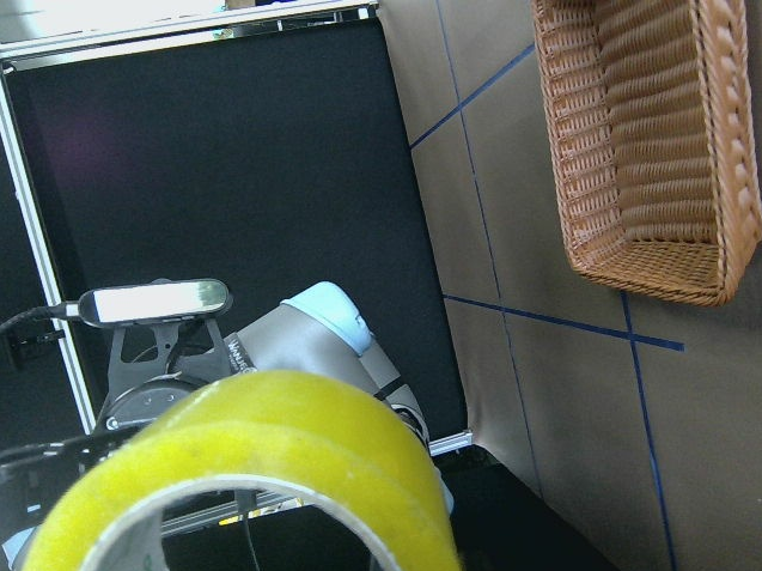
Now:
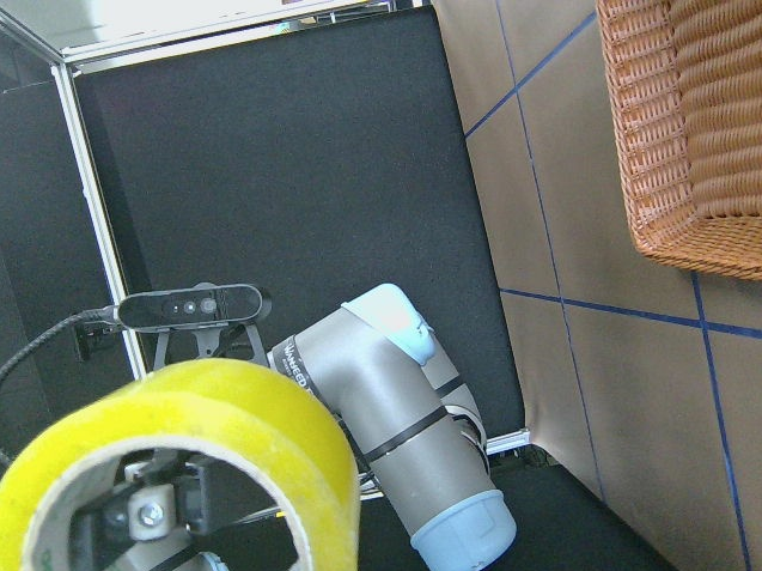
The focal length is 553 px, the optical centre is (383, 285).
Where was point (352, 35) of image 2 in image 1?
[298, 44]
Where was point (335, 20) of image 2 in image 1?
[282, 28]
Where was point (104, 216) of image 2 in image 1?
[38, 220]
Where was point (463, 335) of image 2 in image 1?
[408, 341]
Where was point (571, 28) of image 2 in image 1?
[512, 55]
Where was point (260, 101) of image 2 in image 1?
[204, 106]
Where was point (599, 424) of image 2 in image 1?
[537, 426]
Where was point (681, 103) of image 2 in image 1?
[611, 136]
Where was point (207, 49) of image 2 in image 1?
[149, 51]
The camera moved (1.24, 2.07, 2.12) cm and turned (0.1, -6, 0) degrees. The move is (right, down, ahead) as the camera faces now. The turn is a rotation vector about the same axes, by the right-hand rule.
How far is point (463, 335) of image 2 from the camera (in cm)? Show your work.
In image 1: (408, 341)
Lens distortion: small
With the camera's turn undone = (408, 341) rotated by (-0.1, 6, 0) degrees = (467, 343)
Parallax in y = 343 - 335 = 8 px, too small to triangulate
Depth ≈ 145.8 cm
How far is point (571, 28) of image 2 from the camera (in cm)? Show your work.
In image 1: (512, 55)
Lens distortion: small
With the camera's turn undone = (512, 55) rotated by (-0.1, 6, 0) degrees = (575, 49)
Parallax in y = 49 - 28 = 21 px
Pixels from centre = 49 - 285 = -236 px
Depth = (focal length · move down - pixels from centre · move ahead) / parallax = (553 · 2.07 - (-236) · 2.12) / 21 = (1144.71 - (-500.32)) / 21 = 1645.03 / 21 = 78.3 cm
